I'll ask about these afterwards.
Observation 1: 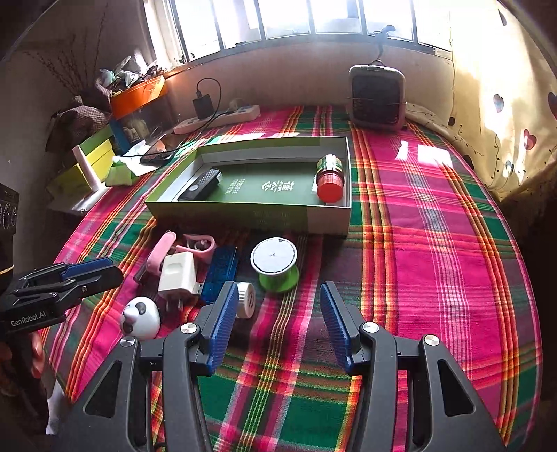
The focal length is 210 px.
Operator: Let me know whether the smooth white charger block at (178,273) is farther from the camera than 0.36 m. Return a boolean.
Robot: False
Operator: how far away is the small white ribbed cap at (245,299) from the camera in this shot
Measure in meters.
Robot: 0.143 m.
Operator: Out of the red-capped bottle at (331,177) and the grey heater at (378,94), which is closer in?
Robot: The red-capped bottle.
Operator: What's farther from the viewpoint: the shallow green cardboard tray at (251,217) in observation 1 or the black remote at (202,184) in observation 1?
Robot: The black remote.
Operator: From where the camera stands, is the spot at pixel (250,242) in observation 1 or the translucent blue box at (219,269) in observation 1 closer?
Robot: The translucent blue box at (219,269) in observation 1.
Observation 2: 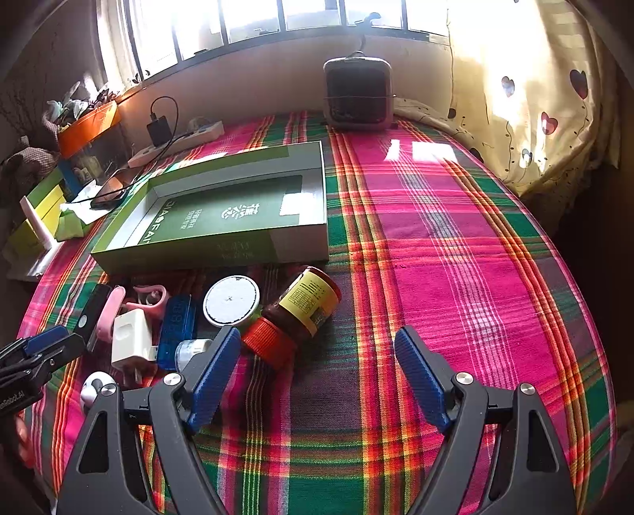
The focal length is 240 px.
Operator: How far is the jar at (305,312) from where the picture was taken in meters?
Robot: 0.124 m.
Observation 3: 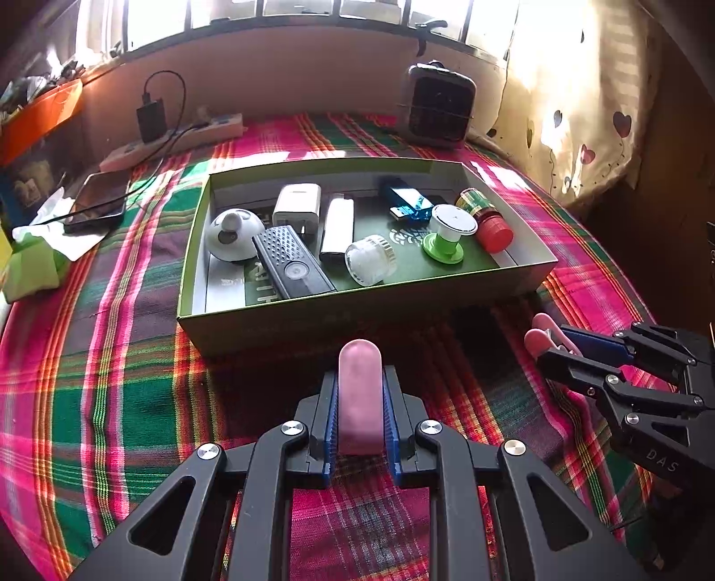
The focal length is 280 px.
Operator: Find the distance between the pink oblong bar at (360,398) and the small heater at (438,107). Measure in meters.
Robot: 0.410 m.
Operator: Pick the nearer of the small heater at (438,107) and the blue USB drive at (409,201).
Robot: The blue USB drive.
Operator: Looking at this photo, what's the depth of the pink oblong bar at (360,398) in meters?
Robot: 0.104 m.
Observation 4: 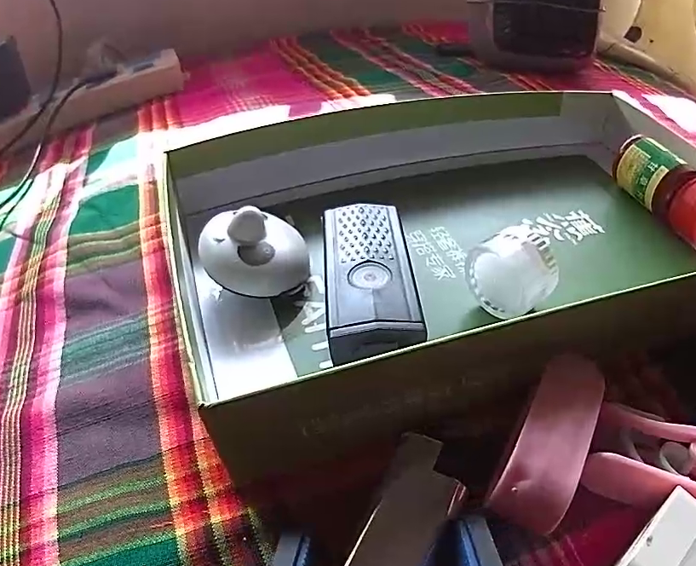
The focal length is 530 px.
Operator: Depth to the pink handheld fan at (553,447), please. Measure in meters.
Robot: 0.112 m.
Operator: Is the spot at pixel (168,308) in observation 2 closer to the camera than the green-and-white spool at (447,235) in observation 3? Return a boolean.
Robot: True
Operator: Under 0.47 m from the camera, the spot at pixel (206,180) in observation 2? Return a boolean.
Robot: True
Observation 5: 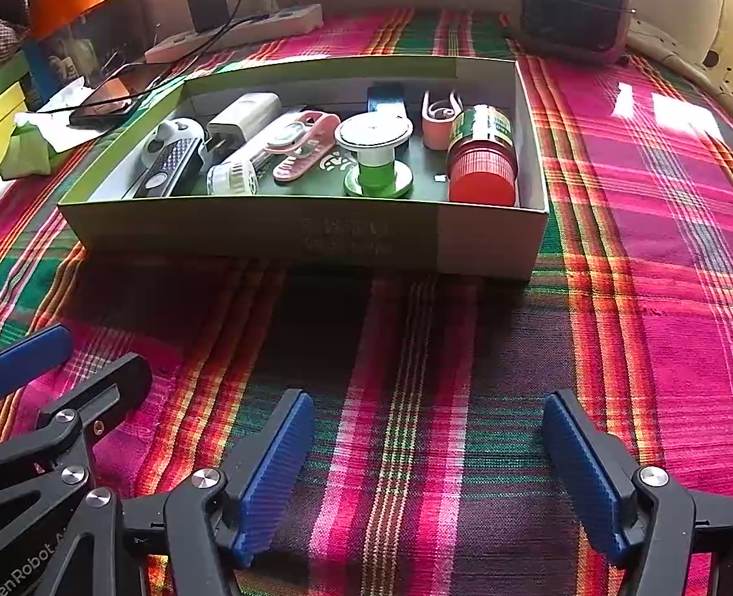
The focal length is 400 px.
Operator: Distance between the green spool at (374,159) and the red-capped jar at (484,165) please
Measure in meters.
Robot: 0.048 m.
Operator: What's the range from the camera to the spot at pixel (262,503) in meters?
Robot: 0.077 m.
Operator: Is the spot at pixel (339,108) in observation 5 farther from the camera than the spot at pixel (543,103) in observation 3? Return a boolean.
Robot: False
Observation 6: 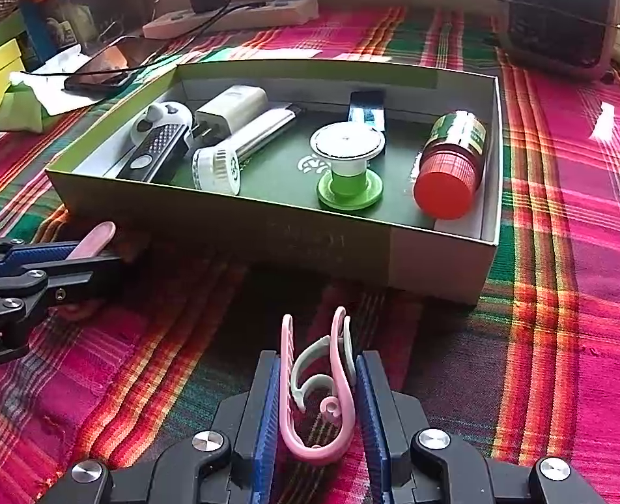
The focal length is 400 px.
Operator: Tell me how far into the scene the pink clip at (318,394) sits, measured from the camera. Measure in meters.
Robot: 0.124 m.
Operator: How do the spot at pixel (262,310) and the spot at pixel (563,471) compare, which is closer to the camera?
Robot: The spot at pixel (563,471).
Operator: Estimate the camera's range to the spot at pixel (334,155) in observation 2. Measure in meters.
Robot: 0.305 m.
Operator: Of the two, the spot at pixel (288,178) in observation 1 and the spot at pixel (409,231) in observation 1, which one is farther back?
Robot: The spot at pixel (288,178) in observation 1.
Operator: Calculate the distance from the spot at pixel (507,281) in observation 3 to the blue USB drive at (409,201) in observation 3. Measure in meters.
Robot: 0.103 m.
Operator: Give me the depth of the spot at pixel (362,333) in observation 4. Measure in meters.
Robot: 0.141 m.
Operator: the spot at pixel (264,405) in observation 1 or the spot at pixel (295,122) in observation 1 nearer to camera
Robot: The spot at pixel (264,405) in observation 1.
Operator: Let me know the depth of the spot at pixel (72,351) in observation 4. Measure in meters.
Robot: 0.176 m.
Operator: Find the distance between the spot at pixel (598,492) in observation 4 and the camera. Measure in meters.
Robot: 0.118 m.
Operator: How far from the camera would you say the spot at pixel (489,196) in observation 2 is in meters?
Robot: 0.219 m.
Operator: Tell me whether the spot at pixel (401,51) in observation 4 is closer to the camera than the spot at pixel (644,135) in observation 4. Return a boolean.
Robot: False
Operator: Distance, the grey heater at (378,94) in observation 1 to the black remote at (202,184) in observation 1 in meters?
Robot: 0.350 m.
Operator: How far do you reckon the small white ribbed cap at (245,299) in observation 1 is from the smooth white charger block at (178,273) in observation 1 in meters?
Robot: 0.072 m.
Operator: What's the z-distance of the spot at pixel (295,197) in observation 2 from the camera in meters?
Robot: 0.238 m.
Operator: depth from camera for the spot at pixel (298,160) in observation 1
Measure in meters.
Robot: 0.298 m.
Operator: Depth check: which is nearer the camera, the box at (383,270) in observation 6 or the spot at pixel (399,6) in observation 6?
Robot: The box at (383,270) in observation 6.
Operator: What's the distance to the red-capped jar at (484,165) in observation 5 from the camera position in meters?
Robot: 0.147 m.
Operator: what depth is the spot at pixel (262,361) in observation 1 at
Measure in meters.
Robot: 0.132 m.
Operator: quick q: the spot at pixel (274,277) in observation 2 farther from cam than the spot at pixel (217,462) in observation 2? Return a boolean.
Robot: True
